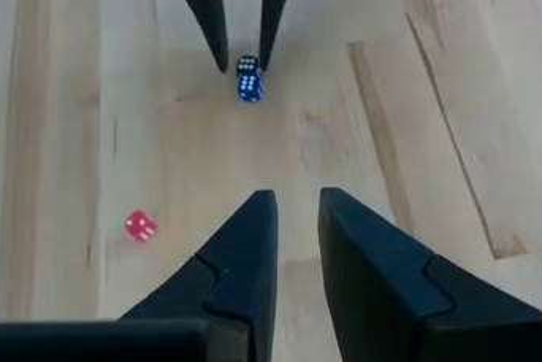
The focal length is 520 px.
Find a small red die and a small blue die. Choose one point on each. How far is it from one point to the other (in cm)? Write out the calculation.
Small red die: pixel (141, 227), depth ≈ 30.9 cm
Small blue die: pixel (251, 75), depth ≈ 33.5 cm
Offset in the image plane ≈ 11.4 cm
Depth offset = 33.5 - 30.9 = 2.6 cm
Distance = √(offset in the image plane² + depth offset²) = √(11.4² + 2.6²) = 11.7 cm
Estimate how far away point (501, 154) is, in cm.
29.1
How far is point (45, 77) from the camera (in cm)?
39.3
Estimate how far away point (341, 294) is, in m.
0.088
